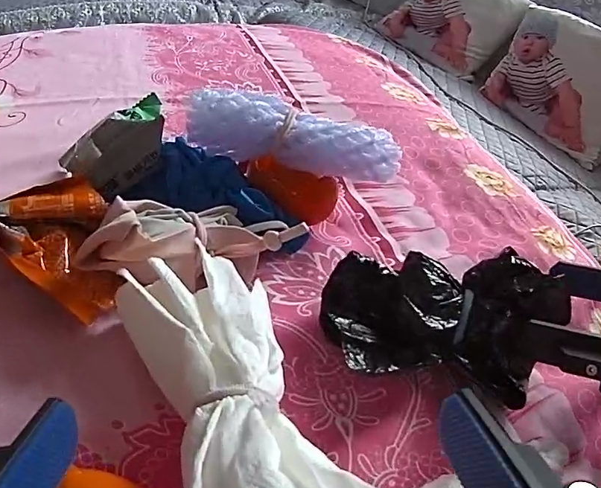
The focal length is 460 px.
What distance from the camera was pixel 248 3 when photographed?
4.475 feet

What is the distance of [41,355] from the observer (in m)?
0.172

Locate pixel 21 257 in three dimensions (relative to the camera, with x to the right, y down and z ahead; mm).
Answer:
(-120, 4, 172)

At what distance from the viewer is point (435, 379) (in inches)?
8.25

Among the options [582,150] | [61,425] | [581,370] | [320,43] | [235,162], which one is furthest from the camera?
[582,150]

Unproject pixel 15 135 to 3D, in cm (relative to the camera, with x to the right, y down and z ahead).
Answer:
(-21.5, -8.7, 29.4)

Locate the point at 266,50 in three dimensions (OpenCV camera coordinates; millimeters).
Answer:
(-37, -231, 509)

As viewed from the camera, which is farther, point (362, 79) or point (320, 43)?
point (320, 43)

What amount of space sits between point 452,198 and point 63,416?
0.318 m

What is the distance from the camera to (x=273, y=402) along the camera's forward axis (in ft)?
0.433

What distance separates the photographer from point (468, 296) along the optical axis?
21.5 cm

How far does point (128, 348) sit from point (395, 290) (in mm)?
124

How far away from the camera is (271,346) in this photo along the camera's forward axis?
0.537 ft

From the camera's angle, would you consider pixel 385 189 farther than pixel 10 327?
Yes

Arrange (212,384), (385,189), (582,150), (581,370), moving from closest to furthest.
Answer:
(212,384), (581,370), (385,189), (582,150)

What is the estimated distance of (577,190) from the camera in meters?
0.820

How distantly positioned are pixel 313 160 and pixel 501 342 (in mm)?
143

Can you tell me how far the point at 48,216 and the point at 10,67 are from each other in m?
0.313

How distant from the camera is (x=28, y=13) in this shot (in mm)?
998

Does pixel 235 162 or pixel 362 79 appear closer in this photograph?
pixel 235 162

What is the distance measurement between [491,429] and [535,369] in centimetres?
17.2

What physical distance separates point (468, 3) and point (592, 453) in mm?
1346

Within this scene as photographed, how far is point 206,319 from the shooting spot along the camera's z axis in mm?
157
